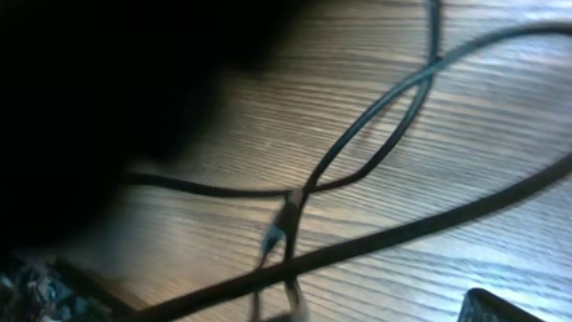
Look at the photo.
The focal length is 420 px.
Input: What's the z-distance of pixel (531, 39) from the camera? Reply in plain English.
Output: Its depth is about 18.6 cm.
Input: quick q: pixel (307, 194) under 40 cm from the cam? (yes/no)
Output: yes
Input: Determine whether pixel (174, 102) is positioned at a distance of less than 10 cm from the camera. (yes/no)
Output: no
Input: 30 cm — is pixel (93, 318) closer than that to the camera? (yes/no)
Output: no
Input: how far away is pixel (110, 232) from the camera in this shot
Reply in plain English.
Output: Roughly 46.3 cm from the viewpoint.
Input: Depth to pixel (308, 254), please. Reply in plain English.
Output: I'd say 29.4 cm.
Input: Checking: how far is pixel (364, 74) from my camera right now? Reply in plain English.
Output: The depth is 23.5 cm.
